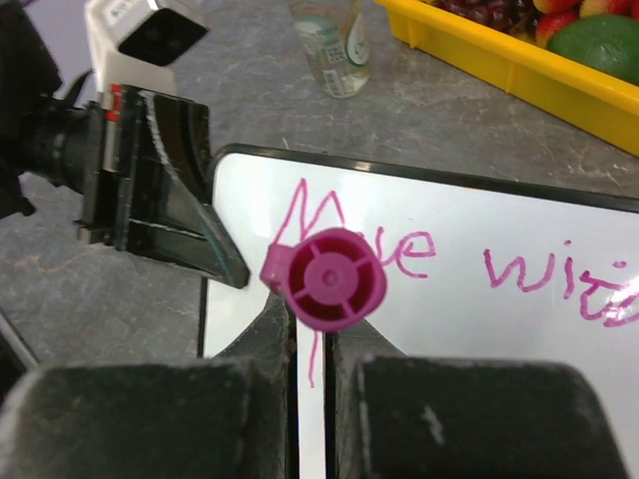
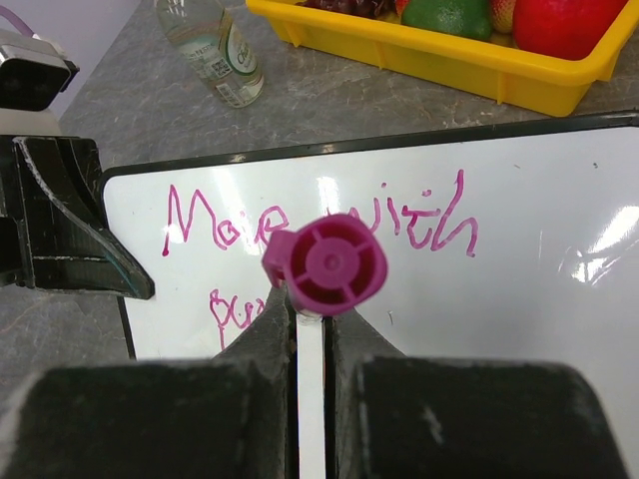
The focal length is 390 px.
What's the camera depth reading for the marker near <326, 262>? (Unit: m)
0.071 metres.
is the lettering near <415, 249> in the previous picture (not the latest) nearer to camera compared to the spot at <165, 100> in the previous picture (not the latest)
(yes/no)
Yes.
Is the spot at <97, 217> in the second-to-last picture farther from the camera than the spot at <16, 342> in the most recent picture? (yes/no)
No.
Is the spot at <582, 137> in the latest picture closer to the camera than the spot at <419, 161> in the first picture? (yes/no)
Yes.
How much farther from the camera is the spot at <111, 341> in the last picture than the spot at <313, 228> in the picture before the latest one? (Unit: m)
0.170 metres.
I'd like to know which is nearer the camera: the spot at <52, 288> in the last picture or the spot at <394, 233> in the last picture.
The spot at <394, 233> in the last picture.
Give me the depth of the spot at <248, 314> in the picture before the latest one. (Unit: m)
0.240 metres.
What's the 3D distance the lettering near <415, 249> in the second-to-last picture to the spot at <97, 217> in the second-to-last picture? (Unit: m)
0.189 metres.
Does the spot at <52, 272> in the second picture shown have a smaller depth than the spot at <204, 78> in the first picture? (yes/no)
Yes.
